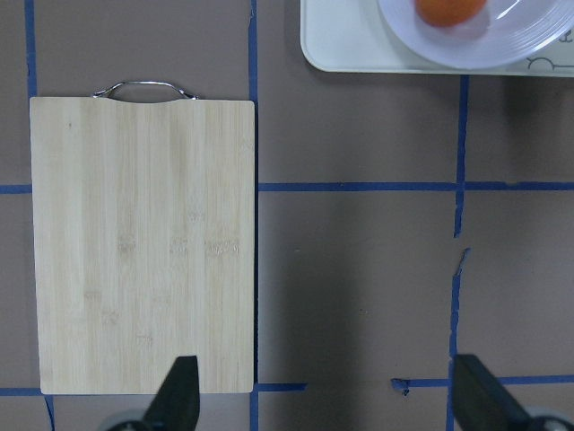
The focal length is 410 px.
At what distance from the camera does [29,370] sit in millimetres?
474

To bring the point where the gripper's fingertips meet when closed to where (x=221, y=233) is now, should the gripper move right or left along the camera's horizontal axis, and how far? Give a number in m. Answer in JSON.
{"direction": "left", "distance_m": 0.089}

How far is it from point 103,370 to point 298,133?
0.34m

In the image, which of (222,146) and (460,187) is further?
(460,187)

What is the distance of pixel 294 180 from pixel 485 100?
0.24m

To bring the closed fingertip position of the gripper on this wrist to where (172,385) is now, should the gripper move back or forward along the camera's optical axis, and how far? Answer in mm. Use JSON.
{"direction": "back", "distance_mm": 36}

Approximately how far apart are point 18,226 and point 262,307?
0.938ft

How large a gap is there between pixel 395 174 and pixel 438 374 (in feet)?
0.81

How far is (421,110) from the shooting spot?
0.47 m

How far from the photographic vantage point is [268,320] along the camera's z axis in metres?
0.48

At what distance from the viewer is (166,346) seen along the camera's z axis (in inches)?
18.28

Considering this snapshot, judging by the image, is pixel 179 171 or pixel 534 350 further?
pixel 534 350

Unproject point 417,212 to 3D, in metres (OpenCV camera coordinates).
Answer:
(0.146, -0.003, 0.478)

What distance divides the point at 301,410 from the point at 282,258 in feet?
0.61

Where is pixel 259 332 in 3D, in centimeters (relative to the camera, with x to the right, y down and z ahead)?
(-3.7, 13.7, 48.4)

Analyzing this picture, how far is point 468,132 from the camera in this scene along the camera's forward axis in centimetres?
47.4

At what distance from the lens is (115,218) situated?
0.45m

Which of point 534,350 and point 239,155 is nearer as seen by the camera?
point 239,155

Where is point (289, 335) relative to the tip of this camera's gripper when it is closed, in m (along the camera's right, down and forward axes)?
(-0.014, 0.083, 0.327)

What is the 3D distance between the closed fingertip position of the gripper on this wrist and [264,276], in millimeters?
322

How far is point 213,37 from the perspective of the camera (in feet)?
1.49

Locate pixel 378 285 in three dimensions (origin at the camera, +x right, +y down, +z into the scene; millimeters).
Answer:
(103, 82, 486)

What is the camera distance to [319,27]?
0.45 m

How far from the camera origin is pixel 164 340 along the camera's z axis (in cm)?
46.3

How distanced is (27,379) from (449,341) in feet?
1.63
